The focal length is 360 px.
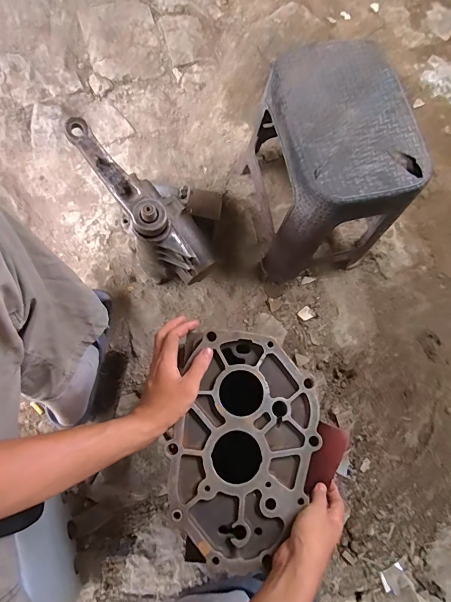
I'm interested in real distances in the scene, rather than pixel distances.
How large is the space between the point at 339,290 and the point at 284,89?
0.412 m

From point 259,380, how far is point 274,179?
0.527m

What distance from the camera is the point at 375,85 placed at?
0.559 metres

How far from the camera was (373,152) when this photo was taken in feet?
1.765

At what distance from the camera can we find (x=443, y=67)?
918mm

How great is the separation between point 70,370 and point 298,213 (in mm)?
421

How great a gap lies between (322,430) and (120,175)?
0.437 m

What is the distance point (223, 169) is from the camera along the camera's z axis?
834mm

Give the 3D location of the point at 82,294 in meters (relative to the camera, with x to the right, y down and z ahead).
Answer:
(-0.195, -0.009, 0.492)

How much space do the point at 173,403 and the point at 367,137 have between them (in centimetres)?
46.8

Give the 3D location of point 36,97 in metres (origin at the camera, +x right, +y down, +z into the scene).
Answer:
(-0.427, -0.459, 0.815)

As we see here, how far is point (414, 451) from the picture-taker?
71.8 centimetres

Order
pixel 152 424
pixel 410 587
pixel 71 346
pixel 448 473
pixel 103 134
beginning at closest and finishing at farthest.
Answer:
pixel 152 424, pixel 71 346, pixel 410 587, pixel 448 473, pixel 103 134

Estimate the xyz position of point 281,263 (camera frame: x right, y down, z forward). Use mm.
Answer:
(112, -75, 725)

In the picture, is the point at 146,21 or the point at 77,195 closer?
the point at 77,195

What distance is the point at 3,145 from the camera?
2.591ft

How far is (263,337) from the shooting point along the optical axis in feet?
1.619

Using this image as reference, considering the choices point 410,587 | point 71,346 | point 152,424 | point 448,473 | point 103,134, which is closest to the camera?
point 152,424

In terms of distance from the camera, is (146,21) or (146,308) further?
(146,21)

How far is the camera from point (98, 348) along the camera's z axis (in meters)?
0.641

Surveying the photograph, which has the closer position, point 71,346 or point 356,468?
point 71,346

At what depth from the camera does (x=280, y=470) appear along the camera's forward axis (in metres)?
0.456

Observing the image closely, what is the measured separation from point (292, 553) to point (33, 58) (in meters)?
1.084
